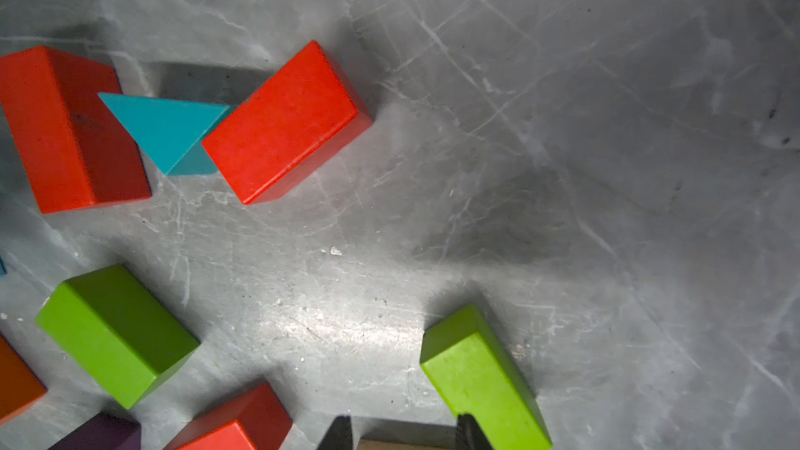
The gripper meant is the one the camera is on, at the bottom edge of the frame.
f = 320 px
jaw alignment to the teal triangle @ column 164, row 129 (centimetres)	left 9.1; up 7.2
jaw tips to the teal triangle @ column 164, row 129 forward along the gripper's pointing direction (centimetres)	7.2
